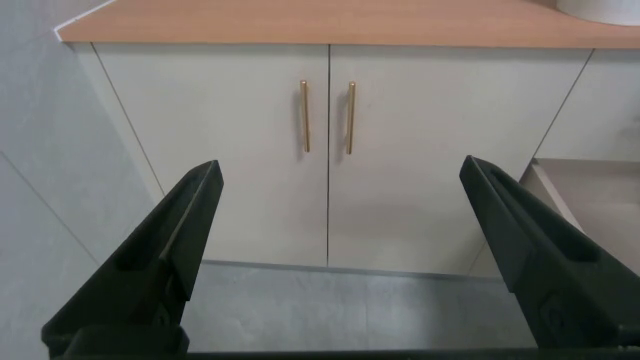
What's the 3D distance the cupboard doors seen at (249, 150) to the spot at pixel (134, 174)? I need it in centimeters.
28.0 centimeters
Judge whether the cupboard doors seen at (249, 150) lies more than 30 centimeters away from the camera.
Yes
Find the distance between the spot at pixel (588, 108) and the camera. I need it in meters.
0.556 meters
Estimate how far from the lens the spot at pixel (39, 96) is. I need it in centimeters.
50.7 centimeters
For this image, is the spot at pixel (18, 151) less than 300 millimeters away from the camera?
No
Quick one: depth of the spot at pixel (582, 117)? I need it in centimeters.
56.9 centimeters
